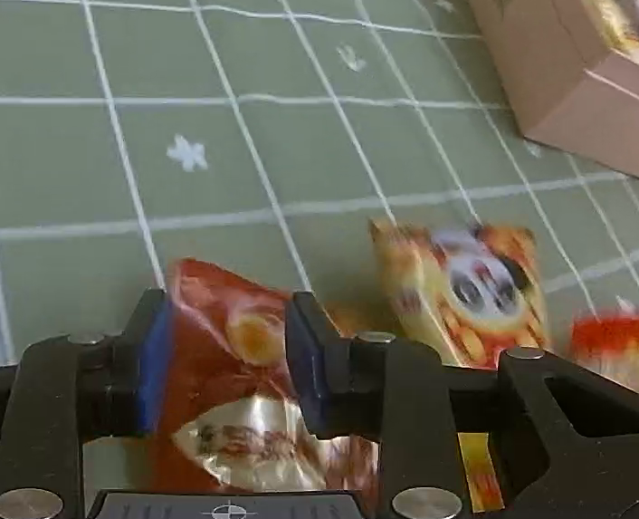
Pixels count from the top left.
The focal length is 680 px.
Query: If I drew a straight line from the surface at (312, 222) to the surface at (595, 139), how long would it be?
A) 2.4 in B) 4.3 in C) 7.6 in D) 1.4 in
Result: C
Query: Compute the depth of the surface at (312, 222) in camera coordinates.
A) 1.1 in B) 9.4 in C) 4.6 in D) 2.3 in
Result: B
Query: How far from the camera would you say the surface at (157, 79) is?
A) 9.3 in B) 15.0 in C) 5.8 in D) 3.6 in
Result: A
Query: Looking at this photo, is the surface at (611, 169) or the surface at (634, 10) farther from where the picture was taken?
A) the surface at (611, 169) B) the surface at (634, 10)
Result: B
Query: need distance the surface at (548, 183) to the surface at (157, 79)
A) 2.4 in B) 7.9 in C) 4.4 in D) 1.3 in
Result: B
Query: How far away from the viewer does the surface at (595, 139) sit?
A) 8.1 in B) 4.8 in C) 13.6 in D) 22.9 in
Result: C
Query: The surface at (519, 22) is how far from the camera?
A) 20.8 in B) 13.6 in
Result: B
